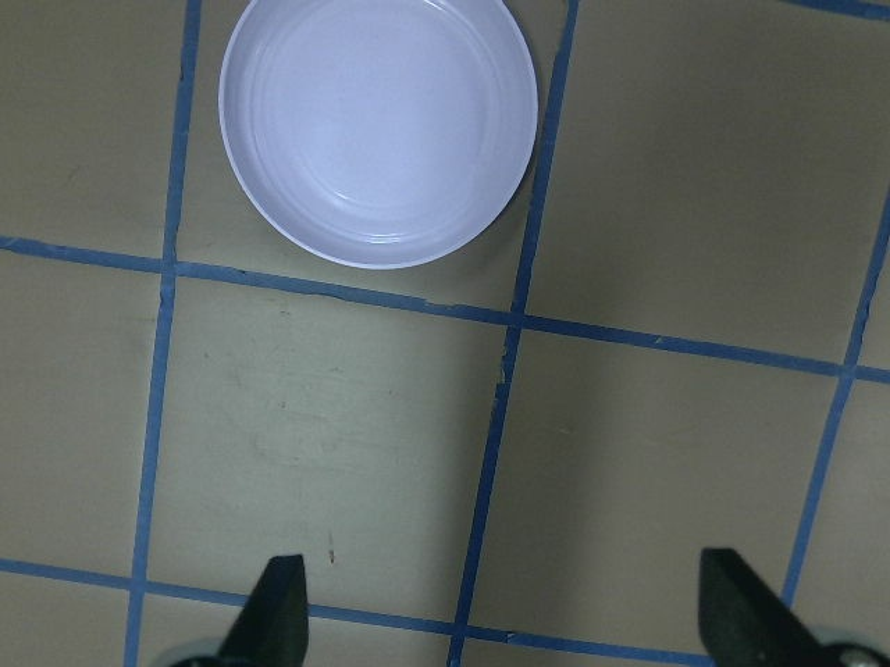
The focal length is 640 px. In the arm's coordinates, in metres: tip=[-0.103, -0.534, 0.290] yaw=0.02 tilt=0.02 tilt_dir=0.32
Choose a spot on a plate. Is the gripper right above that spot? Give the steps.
Plate: at (378, 118)
Where the gripper would land: (460, 371)
Gap right in the image: about -0.052 m
Gap up in the image: about 0.174 m
Image right, in the arm's axes = (cos(yaw), sin(yaw)) = (cos(0.02), sin(0.02)) = (1.000, 0.020)
Image up, in the arm's axes = (-sin(yaw), cos(yaw)) = (-0.020, 1.000)
Move = gap right * image right + gap up * image up = -0.052 * (1.000, 0.020) + 0.174 * (-0.020, 1.000) = (-0.055, 0.173) m
Goal = tip + move = (-0.103, -0.534) + (-0.055, 0.173) = (-0.158, -0.361) m
Length of the move = sqrt((-0.055)^2 + 0.173^2) = 0.182 m
Lined up (within 0.02 m)? 0.182 >= 0.02, so no
